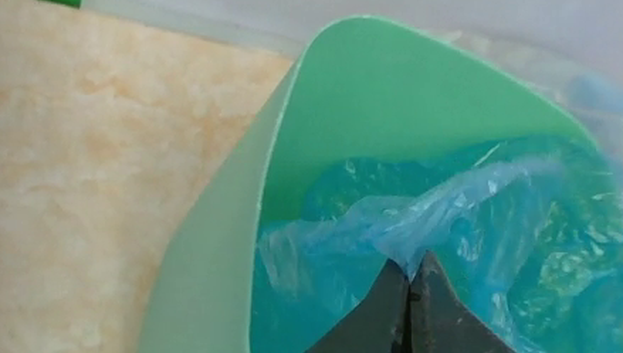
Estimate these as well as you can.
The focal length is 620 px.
What's the distance to point (26, 291) from the camera position? (Unit: inches) Format: JSON
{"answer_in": 17.0}
How far is point (3, 162) from where the picture was taken? (Unit: inches) Format: JSON
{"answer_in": 17.9}
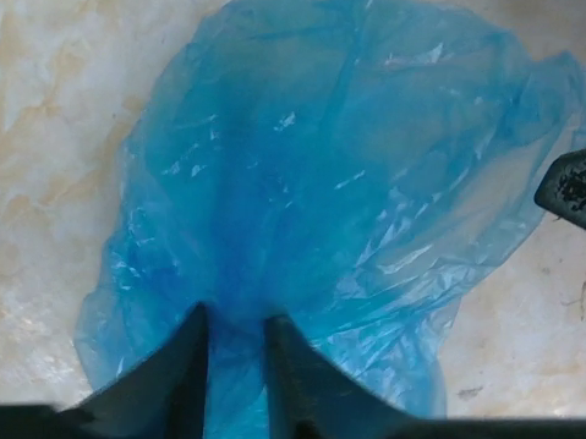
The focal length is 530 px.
What's the distance to point (168, 374) from the camera position? (Unit: inches) Format: JSON
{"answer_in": 3.6}
How far is point (43, 88) from where the picture was taken? (Unit: inches) Format: JSON
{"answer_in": 8.0}
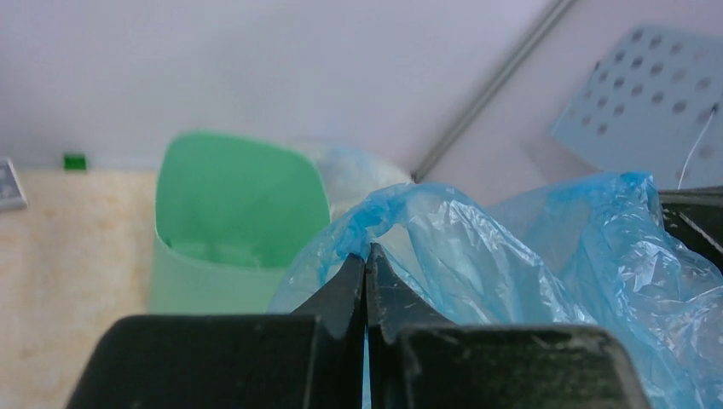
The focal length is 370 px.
What's the distance to point (255, 292) from the camera position? (Unit: inches) Format: JSON
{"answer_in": 17.5}
How far is point (559, 163) from where the picture was taken? (Unit: inches) Format: JSON
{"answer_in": 33.2}
